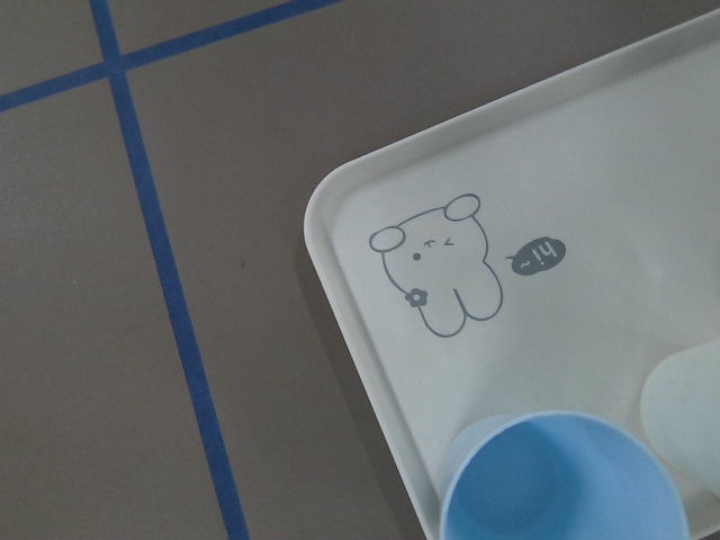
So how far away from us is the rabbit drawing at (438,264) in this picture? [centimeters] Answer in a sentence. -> The rabbit drawing at (438,264) sits 26.2 cm from the camera.
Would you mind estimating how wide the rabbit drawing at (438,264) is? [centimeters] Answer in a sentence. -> The rabbit drawing at (438,264) is roughly 4.9 cm across.
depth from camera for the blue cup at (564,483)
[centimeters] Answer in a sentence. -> The blue cup at (564,483) sits 23.5 cm from the camera.
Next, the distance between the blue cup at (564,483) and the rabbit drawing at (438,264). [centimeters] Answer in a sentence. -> The estimated distance from the rabbit drawing at (438,264) to the blue cup at (564,483) is 11.5 cm.
